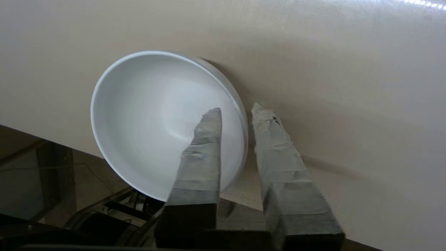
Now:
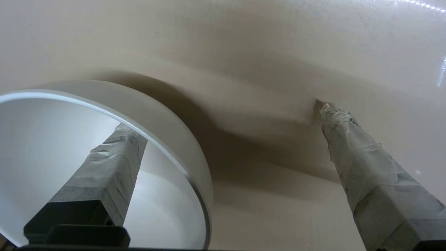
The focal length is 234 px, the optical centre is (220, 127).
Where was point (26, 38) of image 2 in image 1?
[120, 35]
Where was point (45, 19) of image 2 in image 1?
[135, 21]
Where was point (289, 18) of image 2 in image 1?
[303, 7]
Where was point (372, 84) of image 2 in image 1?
[370, 52]
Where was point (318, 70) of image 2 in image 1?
[327, 43]
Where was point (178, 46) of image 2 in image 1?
[224, 33]
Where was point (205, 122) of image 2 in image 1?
[243, 91]
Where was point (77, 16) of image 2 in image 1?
[156, 17]
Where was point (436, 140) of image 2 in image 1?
[429, 95]
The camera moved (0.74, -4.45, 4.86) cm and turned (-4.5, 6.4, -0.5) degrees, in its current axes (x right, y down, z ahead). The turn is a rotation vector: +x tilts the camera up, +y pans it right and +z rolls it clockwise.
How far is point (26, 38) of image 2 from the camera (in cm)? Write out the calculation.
Match in image 1: (120, 35)
Lens distortion: small
With the camera's turn undone = (120, 35) rotated by (4.5, -6.4, 0.5) degrees = (84, 6)
Disparity in x = 84 - 26 = 58 px
Pixels from centre = 84 - 220 = -136 px
Depth = (focal length * move right - pixels from centre * move ahead) / disparity = (234 * 0.74 - (-136) * 4.86) / 58 = (173.16 - (-660.96)) / 58 = 834.12 / 58 = 14.4 cm
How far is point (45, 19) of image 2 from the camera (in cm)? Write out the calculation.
Match in image 1: (135, 21)
Lens distortion: small
With the camera's turn undone = (135, 21) rotated by (4.5, -6.4, 0.5) degrees = (101, -9)
Disparity in x = 101 - 45 = 56 px
Pixels from centre = 101 - 220 = -119 px
Depth = (focal length * move right - pixels from centre * move ahead) / disparity = (234 * 0.74 - (-119) * 4.86) / 56 = (173.16 - (-578.34)) / 56 = 751.5 / 56 = 13.4 cm
